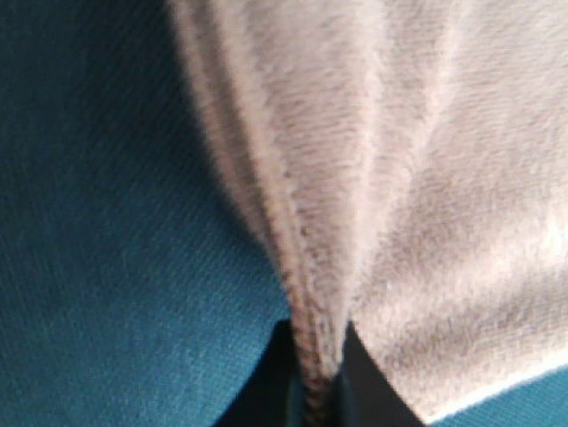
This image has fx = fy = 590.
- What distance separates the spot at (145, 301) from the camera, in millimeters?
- Roughly 145 mm from the viewpoint.
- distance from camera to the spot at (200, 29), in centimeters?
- Looks like 12.7 cm.
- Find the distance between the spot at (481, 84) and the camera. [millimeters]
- About 154 mm.
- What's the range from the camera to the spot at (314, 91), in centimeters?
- Estimated at 13.5 cm.
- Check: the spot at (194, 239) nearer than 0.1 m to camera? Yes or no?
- no
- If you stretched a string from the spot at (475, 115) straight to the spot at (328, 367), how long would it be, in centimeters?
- Best guess: 9.1 cm.
